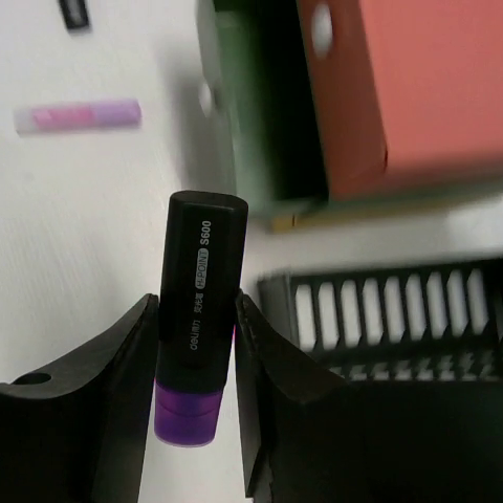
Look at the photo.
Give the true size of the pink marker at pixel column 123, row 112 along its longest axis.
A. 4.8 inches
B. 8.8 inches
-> A
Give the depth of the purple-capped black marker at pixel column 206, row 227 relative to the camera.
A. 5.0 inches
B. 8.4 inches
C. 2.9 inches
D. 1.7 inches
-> A
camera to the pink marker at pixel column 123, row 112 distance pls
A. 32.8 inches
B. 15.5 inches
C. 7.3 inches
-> B
